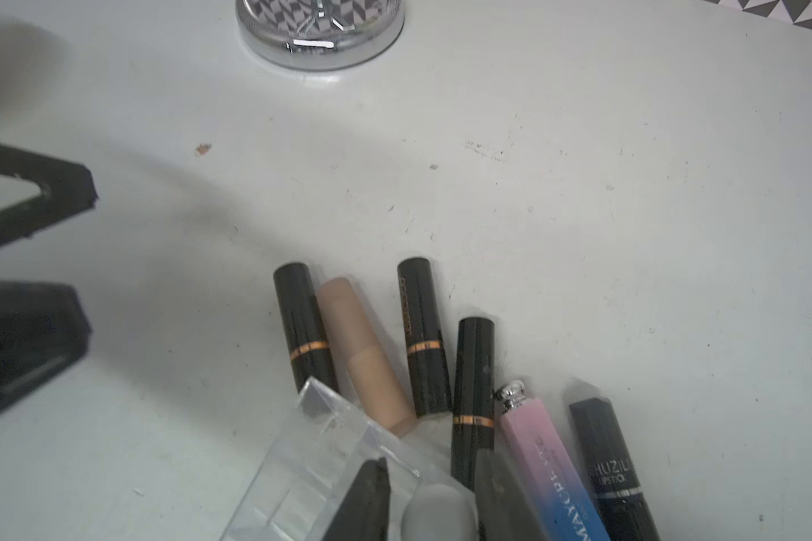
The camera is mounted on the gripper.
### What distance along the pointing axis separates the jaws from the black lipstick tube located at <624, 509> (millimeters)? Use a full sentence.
The forward offset of the black lipstick tube located at <624, 509> from the gripper's fingertips along the gripper's pointing direction is 39mm.

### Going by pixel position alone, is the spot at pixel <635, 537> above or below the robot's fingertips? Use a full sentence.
In the camera image, the spot at pixel <635, 537> is below the robot's fingertips.

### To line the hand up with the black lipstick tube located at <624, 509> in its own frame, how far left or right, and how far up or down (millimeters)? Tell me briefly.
Shift 91mm right and 78mm down.

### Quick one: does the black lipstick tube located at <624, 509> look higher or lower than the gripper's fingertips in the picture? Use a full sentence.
The black lipstick tube located at <624, 509> is lower in the picture.

